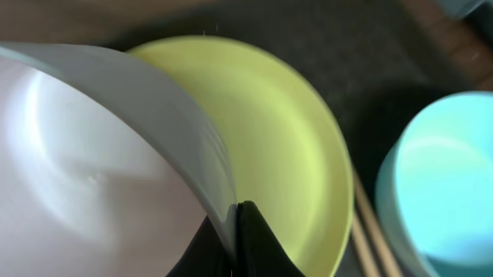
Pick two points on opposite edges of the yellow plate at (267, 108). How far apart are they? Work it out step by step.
True span ≈ 15.6 cm
Edge pixels: (197, 37), (346, 241)
Apparent span = sqrt((346 - 197)^2 + (241 - 37)^2) = 253 px
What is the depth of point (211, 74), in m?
0.213
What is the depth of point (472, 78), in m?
0.234
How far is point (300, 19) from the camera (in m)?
0.247
